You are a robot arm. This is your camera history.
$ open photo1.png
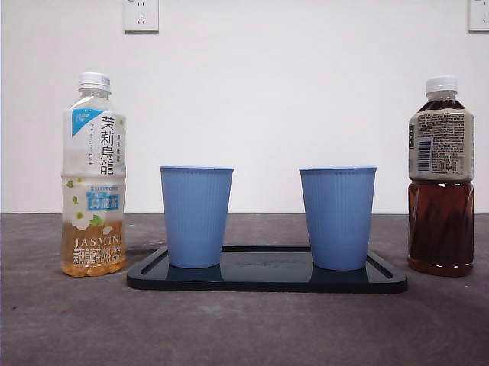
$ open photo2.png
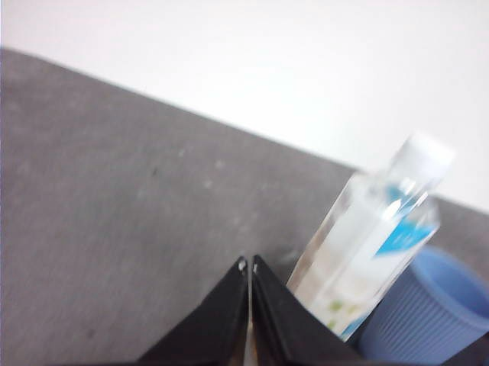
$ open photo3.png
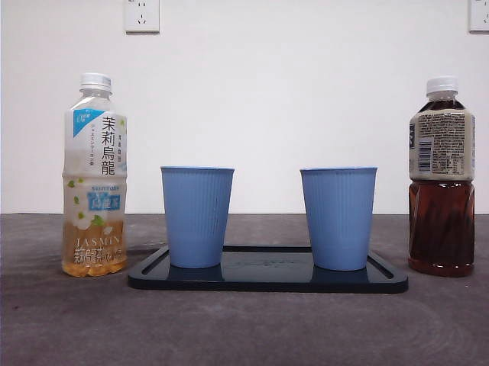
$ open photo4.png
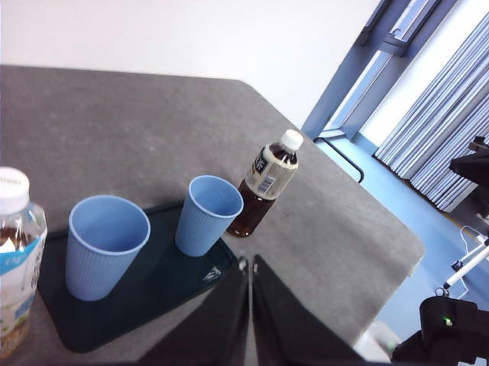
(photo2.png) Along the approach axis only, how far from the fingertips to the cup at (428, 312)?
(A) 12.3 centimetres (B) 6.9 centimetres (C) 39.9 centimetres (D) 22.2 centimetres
A
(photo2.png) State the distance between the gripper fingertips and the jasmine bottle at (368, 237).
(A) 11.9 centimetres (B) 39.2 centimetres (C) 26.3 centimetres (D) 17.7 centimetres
A
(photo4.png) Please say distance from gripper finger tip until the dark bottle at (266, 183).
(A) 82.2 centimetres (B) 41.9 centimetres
B
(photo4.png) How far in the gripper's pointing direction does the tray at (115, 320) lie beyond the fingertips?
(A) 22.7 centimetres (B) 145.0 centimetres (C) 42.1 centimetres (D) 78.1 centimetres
A
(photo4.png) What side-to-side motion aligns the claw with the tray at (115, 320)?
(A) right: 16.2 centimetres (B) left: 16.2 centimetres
B
